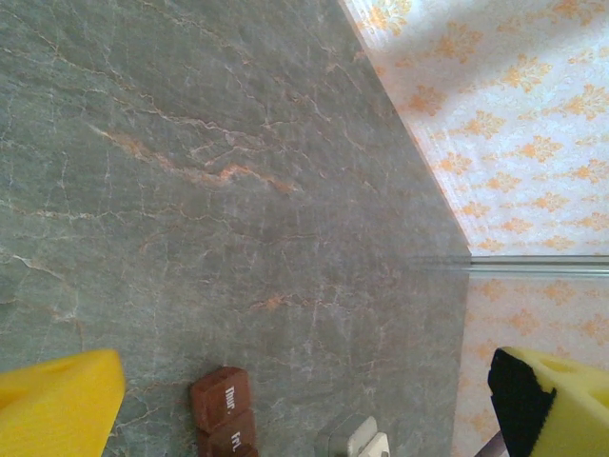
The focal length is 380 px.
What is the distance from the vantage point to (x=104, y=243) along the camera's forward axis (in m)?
0.210

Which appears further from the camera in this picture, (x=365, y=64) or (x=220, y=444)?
(x=365, y=64)

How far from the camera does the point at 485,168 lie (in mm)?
626

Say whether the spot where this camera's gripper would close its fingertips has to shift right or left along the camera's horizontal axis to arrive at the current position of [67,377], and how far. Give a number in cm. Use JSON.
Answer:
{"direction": "left", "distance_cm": 4.8}

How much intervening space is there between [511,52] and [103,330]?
51.4 centimetres

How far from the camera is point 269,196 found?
32.0 centimetres

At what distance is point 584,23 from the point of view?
15.76 inches

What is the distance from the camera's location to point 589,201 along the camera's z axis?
624 mm

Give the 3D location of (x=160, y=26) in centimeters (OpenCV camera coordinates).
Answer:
(-9.2, -13.4, 24.4)

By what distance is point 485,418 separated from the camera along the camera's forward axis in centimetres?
72.6

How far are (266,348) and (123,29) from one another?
9.76 inches

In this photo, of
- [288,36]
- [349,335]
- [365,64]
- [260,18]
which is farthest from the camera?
[365,64]

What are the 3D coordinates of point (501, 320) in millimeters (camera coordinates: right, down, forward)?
(437, 197, 803)

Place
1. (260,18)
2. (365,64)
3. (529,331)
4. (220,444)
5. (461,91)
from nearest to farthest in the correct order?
(220,444) < (260,18) < (365,64) < (461,91) < (529,331)

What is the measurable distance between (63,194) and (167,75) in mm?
105

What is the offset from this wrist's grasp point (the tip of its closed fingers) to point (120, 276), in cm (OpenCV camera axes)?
(-10.5, -0.7, 12.2)

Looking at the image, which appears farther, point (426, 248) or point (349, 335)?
point (426, 248)

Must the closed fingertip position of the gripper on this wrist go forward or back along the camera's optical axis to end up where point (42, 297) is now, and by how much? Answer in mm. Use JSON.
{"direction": "forward", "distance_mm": 91}

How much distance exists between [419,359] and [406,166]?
0.956ft

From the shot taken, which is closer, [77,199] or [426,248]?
[77,199]

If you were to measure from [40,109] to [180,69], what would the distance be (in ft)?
0.316

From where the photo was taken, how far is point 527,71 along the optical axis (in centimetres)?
46.3

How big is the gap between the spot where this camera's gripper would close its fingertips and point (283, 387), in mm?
248

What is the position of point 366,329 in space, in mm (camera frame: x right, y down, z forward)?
(79, 118, 441)

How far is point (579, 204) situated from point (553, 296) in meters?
0.232

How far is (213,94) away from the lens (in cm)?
27.7

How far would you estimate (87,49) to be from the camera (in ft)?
0.679
